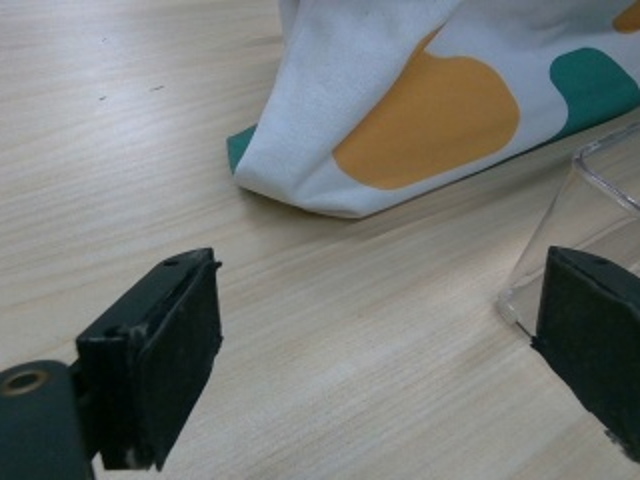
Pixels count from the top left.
Is the surface at x=329, y=115 nearer the camera than the surface at x=447, y=439, or is it the reverse? Answer: The surface at x=447, y=439
depth of the surface at x=481, y=107
Measure in mm. Answer: 217 mm
What's the camera depth reading for the surface at x=43, y=331 in mm? Answer: 169 mm
I need to know: is the surface at x=249, y=327 over 300 mm from the camera? Answer: No
Estimate how far the surface at x=427, y=141 lies from the surface at x=43, y=331 in the physical scene. Measure in mm. Answer: 181 mm
